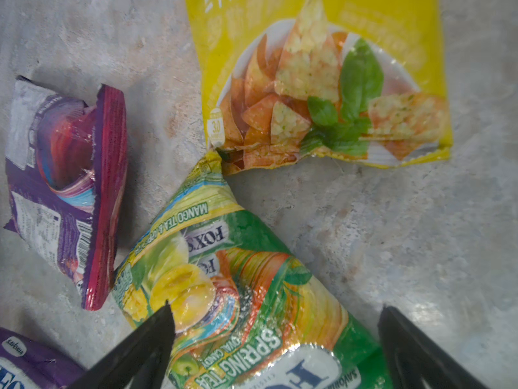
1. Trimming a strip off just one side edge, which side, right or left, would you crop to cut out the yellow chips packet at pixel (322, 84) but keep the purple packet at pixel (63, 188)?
Right
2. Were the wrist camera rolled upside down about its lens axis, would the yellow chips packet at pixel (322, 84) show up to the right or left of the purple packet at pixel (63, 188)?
Left
